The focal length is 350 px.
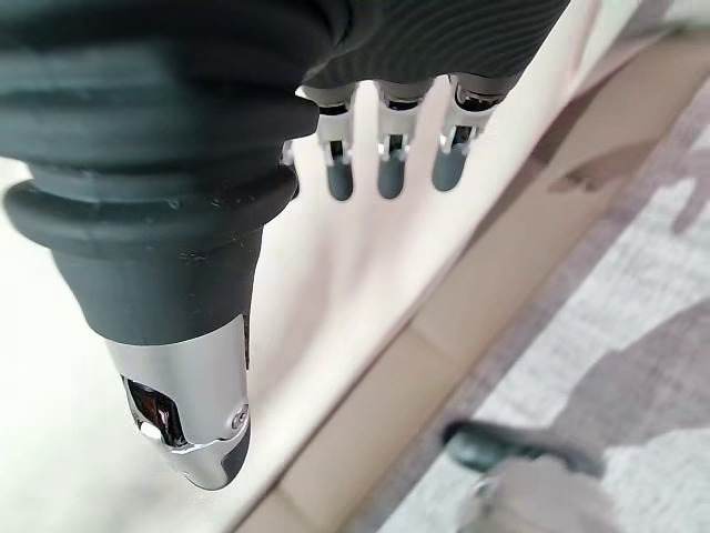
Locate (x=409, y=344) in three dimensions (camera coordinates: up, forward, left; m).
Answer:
(-0.064, 0.366, -0.073)

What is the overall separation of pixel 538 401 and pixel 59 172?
63.5 cm

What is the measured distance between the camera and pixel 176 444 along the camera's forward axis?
2.77 inches

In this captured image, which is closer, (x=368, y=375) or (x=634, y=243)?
(x=368, y=375)

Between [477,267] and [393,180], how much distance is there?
234 mm

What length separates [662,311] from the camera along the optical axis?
1.763 feet

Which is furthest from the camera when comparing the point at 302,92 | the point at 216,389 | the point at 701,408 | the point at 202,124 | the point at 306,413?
the point at 701,408

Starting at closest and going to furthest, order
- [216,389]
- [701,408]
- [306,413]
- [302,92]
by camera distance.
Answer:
[216,389], [302,92], [306,413], [701,408]

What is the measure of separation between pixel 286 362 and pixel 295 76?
25.8 cm

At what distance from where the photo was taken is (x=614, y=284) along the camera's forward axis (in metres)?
0.57

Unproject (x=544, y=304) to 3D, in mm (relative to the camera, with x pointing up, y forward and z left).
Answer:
(-35, 587, -341)

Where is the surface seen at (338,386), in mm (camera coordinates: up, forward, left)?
(-100, 337, 1)

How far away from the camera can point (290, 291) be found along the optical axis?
265 millimetres

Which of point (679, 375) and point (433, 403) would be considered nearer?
point (433, 403)

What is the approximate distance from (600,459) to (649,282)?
0.932 feet

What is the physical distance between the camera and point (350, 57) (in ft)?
0.29

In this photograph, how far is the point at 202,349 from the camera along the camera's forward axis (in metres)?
0.06

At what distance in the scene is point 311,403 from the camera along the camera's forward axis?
0.33m

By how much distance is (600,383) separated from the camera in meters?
0.53

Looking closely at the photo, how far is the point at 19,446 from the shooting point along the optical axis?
0.23 metres

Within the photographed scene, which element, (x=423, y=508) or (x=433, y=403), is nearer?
(x=433, y=403)

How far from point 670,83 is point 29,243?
61.8 cm

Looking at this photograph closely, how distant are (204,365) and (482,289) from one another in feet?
1.15
